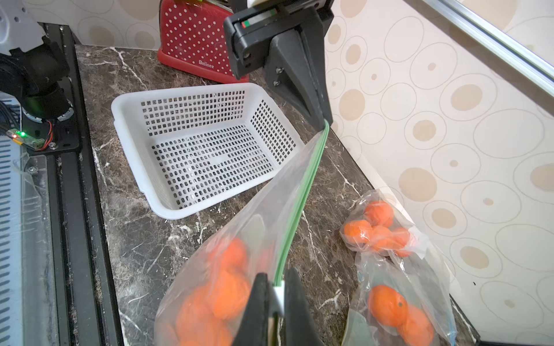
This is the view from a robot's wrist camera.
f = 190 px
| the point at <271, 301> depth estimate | 7.7 cm. |
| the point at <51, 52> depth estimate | 32.2 cm. |
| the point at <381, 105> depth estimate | 64.1 cm. |
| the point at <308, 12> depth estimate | 15.6 cm. |
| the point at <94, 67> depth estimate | 49.9 cm. |
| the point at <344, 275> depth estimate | 46.5 cm. |
